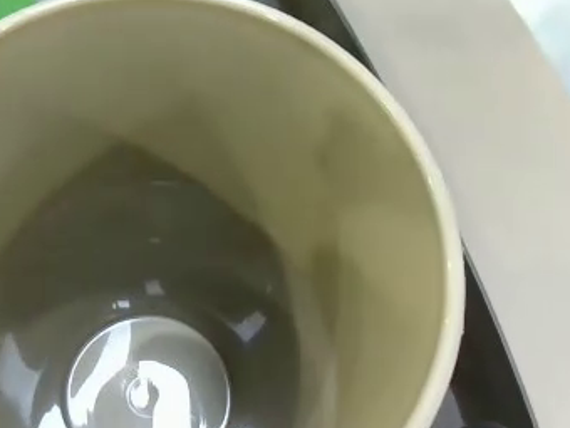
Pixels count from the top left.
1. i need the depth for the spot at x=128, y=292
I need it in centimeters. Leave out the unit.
16.3
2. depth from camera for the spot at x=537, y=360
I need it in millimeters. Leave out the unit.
280
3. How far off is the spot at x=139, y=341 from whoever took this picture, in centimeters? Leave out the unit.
16.5
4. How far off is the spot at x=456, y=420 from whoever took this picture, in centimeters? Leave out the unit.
25.4
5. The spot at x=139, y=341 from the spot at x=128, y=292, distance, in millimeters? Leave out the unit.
14
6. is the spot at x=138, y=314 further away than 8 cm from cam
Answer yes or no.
yes
